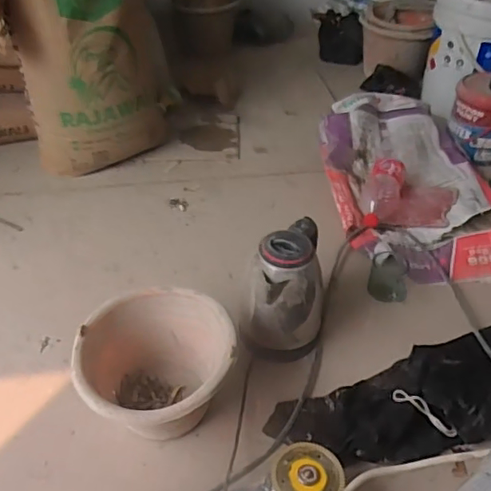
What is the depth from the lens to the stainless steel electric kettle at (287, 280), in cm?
95.5
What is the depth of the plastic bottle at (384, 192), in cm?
124.7
